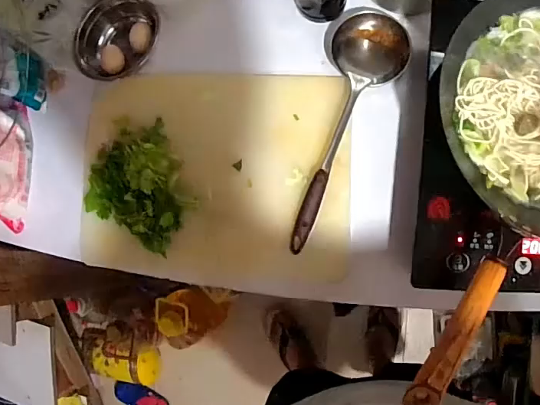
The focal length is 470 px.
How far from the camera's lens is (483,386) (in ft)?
3.73

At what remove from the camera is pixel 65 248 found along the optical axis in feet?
2.37

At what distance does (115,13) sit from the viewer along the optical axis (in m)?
0.72

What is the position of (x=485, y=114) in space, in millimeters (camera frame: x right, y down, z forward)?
(263, -107, 527)

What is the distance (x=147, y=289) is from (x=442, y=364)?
0.94 m

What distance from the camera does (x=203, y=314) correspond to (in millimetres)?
1335

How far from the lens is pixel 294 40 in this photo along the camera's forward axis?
706 mm

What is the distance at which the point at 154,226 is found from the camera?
0.66 m

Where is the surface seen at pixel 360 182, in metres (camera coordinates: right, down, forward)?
(0.129, -0.028, 0.662)

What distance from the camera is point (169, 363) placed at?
1.46m

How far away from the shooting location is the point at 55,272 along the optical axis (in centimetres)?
97.8

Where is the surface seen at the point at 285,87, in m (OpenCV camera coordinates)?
(0.021, -0.169, 0.681)

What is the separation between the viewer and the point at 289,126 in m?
0.68
